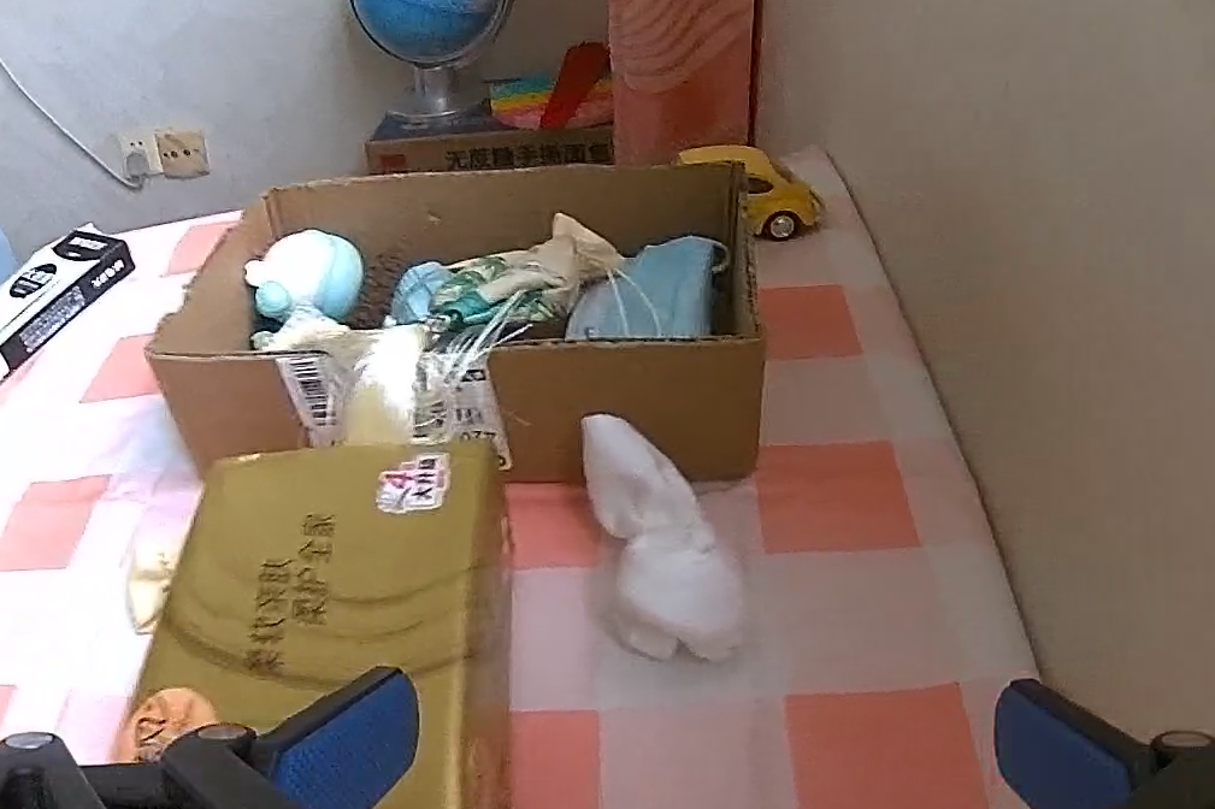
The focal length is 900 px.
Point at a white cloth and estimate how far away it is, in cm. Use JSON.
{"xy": [671, 551], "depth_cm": 25.5}
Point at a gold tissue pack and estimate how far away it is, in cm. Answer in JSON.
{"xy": [332, 565], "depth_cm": 22.4}
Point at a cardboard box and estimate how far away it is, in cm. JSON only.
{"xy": [620, 396], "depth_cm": 30.0}
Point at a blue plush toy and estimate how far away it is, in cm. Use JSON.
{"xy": [307, 282], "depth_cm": 35.7}
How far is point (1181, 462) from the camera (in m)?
0.199
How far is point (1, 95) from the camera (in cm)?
106.1
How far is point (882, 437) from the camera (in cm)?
35.2
